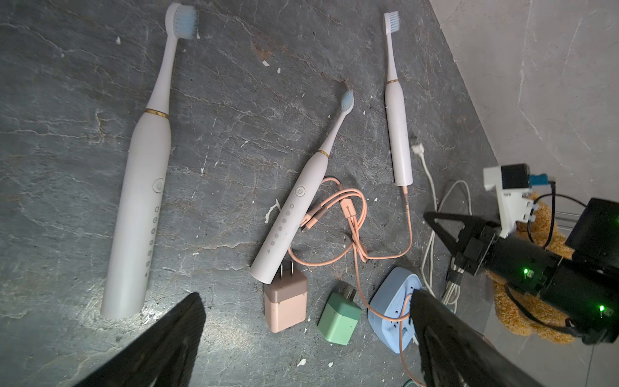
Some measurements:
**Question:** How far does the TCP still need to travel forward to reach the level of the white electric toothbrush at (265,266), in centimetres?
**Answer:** 8.8 centimetres

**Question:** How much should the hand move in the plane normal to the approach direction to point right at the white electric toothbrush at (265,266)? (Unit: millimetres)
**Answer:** left 41 millimetres / down 69 millimetres

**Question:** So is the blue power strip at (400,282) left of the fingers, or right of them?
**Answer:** right

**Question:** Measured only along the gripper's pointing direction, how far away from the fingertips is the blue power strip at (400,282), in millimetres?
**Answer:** 162 millimetres

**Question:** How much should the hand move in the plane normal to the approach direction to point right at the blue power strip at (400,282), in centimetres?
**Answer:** right 13.6 centimetres / down 17.7 centimetres

